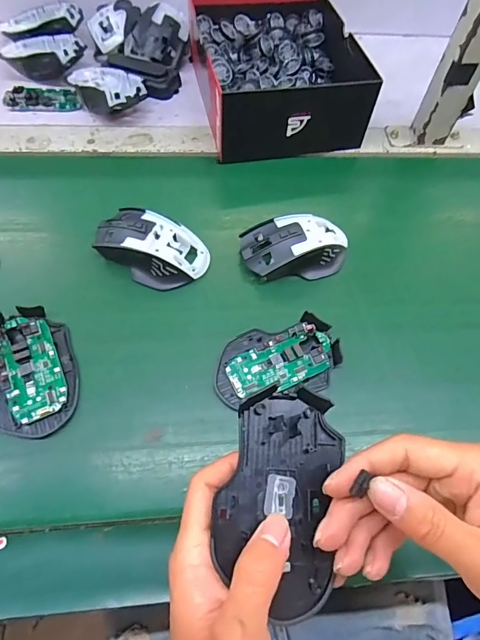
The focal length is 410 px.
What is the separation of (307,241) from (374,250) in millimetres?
197

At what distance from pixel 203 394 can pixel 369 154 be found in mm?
383

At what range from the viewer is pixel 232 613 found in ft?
0.617

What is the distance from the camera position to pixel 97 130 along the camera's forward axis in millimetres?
519

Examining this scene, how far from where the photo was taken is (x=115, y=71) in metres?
0.543

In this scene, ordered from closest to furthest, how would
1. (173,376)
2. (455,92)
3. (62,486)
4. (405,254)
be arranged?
(62,486), (173,376), (455,92), (405,254)

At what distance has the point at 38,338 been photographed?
367 millimetres

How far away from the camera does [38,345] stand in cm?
36.4

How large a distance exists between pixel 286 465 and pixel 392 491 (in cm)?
6.1

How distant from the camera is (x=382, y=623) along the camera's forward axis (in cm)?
42.5

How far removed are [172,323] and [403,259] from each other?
1.117 feet

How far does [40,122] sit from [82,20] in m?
0.188

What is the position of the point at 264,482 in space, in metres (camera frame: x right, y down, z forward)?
(0.014, 0.092, 0.235)

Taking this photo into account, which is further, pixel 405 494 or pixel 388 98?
pixel 388 98

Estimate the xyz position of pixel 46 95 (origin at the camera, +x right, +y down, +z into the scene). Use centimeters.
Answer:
(-25.4, -29.6, 53.9)

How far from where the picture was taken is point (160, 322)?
395 millimetres

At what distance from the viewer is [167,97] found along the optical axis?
22.05 inches

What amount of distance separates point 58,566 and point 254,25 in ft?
2.135

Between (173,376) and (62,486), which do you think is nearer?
(62,486)

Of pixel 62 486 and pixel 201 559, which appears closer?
pixel 201 559

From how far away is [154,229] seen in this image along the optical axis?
0.402 m

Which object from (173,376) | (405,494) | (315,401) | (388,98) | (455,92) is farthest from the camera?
(388,98)

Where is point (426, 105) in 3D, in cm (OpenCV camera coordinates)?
(23.2, -26.7, 50.1)
